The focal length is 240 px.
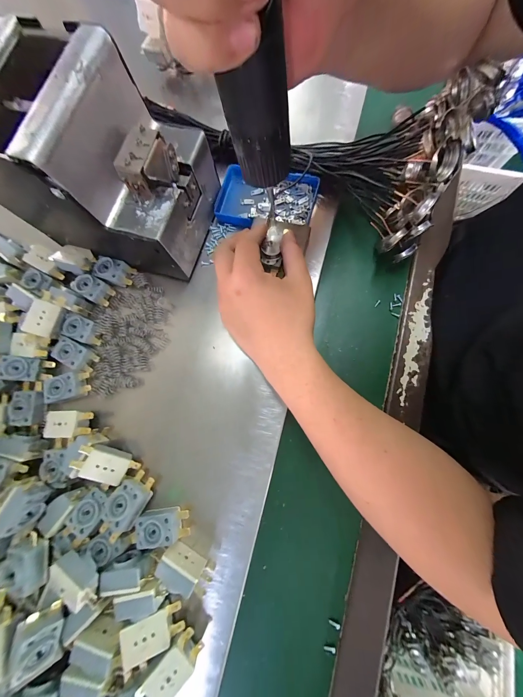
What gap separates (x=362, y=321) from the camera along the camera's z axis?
0.287 m

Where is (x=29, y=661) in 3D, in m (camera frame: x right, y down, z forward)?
(-0.182, 0.245, 0.191)

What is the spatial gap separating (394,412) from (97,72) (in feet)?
1.294

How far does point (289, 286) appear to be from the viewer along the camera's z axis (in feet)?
0.710

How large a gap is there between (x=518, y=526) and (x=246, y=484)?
25.1 cm

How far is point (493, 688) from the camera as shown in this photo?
1.962 feet

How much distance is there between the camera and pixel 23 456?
24.8 cm

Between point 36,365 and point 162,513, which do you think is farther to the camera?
point 36,365

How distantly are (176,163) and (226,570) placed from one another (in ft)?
1.263

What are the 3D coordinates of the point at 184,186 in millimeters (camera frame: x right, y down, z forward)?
(-74, -155, 234)

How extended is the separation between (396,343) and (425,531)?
175 mm

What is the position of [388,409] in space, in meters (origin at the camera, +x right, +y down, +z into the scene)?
(0.136, 0.066, 0.262)

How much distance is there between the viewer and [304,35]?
11.8 centimetres

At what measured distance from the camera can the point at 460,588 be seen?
6.90 inches

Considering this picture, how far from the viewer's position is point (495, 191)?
0.849 m

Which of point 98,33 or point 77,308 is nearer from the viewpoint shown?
point 98,33

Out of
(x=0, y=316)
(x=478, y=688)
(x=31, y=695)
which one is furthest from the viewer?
(x=478, y=688)

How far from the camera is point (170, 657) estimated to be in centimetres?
20.8

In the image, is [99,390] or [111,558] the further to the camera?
[99,390]

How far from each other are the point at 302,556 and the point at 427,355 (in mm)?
334

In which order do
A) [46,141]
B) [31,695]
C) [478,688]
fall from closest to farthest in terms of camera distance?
[46,141] < [31,695] < [478,688]

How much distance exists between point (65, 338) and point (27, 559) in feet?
0.678

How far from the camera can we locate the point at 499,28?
0.203 metres
